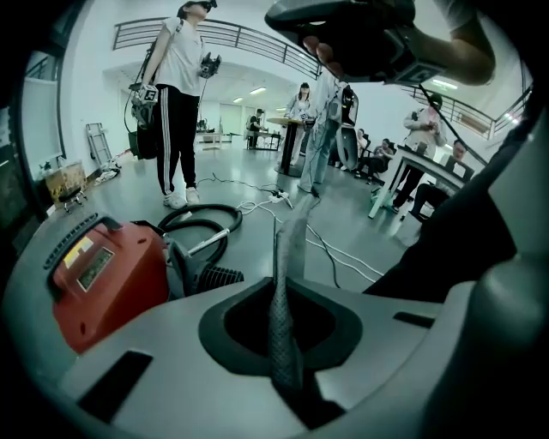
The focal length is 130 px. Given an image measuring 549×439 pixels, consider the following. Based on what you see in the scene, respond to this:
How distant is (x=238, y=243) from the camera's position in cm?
71.0

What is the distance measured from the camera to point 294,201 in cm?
124.0

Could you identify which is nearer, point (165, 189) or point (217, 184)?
point (165, 189)

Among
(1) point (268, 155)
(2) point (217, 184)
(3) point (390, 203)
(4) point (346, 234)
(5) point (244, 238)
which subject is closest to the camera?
(5) point (244, 238)

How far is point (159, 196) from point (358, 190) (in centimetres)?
268.3

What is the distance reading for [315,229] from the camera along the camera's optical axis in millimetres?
918

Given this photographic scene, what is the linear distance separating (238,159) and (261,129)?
2.225m

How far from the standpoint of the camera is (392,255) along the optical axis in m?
0.761

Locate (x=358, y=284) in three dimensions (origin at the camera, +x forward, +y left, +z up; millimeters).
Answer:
(570, -438, -359)

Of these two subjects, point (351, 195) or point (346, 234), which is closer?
point (346, 234)

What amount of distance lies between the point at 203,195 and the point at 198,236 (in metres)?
0.559

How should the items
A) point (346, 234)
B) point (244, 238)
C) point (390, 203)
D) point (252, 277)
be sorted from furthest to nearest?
point (390, 203)
point (346, 234)
point (244, 238)
point (252, 277)

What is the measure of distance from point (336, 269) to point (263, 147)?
15.288 ft

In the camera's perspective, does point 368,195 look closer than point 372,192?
No

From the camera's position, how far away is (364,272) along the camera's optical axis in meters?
0.635

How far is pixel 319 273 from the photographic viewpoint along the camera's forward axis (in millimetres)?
616

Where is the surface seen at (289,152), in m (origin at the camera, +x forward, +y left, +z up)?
(1.840, -0.218, 0.980)

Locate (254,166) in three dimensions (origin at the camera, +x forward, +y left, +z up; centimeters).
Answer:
(208.2, 35.0, 84.0)

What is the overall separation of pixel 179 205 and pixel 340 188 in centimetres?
204.5

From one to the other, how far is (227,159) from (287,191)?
63.71 inches

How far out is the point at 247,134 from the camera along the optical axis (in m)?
3.666

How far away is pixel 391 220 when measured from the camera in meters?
1.249

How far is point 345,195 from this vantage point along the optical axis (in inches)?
63.12
